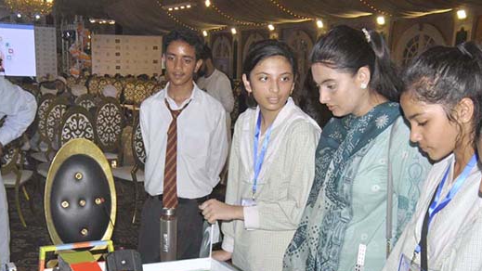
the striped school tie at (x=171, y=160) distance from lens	306.8 cm
